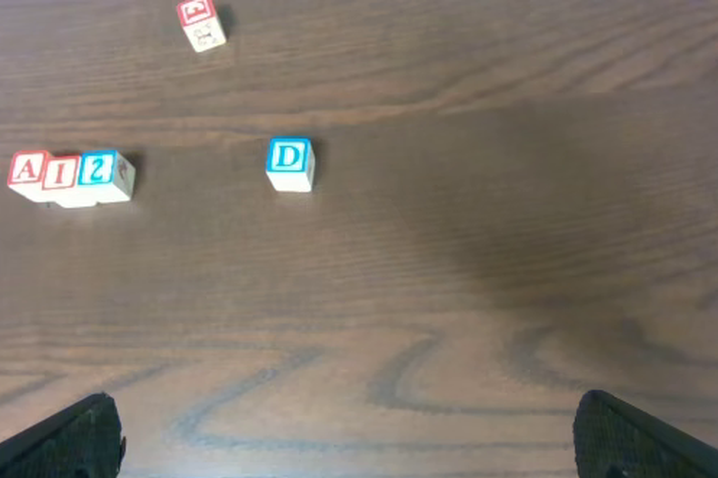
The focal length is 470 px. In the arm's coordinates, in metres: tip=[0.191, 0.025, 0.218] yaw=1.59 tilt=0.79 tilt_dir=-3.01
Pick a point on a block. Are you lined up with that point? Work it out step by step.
Block: pixel (292, 161)
Where the gripper would land, going straight down: (381, 429)
Error right in the image ≈ -0.059 m
Error up in the image ≈ 0.187 m
Image right, in the arm's axes = (cos(yaw), sin(yaw)) = (cos(1.59), sin(1.59)) = (-0.019, 1.000)
Image up, in the arm's axes = (-sin(yaw), cos(yaw)) = (-1.000, -0.019)
Move = error right * image right + error up * image up = -0.059 * (-0.019, 1.000) + 0.187 * (-1.000, -0.019) = (-0.186, -0.063) m
Goal = tip + move = (0.191, 0.025) + (-0.186, -0.063) = (0.005, -0.038) m
Distance to move = sqrt((-0.186)^2 + (-0.063)^2) = 0.196 m
Lined up (within 0.02 m)? 0.196 >= 0.02, so no
